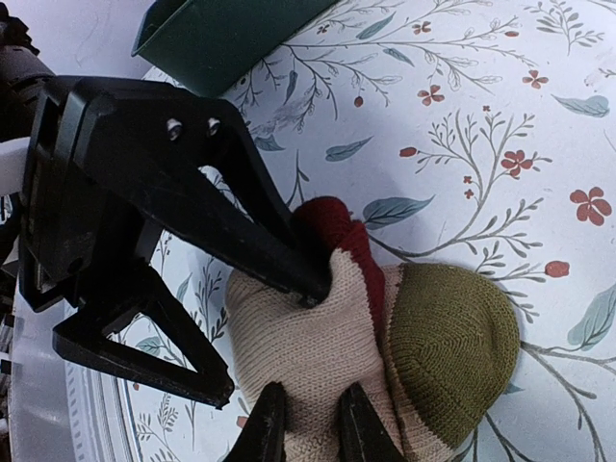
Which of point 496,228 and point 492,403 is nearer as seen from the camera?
point 492,403

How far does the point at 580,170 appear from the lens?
0.10 meters

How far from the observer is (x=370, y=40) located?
7.54 inches

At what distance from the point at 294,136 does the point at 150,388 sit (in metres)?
0.18

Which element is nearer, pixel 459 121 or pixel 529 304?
pixel 529 304

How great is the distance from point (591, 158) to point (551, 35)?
8.1 centimetres

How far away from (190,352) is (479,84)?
0.19 m

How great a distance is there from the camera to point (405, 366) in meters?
0.09

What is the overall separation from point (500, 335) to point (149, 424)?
0.20 metres

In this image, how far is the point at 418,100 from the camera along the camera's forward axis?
153 mm

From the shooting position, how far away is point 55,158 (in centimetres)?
7.1

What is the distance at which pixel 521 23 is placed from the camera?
5.28 inches

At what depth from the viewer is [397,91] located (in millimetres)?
162

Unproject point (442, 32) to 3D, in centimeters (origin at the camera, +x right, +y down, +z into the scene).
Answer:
(8.0, -11.8, 16.2)

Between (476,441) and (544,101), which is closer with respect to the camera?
(476,441)

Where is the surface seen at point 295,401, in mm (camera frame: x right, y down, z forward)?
(-4, 48, 83)

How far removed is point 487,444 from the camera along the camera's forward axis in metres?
0.08
